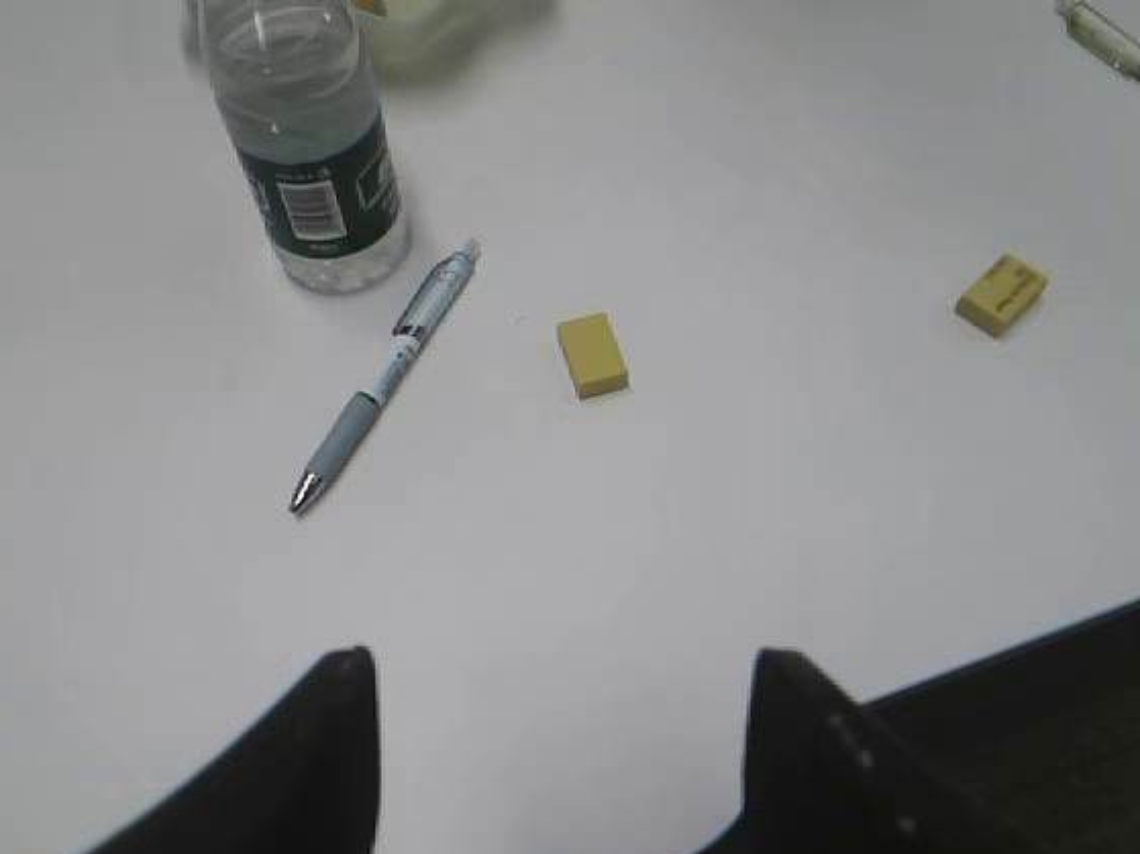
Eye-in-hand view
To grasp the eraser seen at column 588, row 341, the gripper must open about 0.02 meters.
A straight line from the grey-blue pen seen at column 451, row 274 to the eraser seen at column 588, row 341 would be 0.07 meters long.
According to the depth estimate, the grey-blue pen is 0.43 meters from the camera.
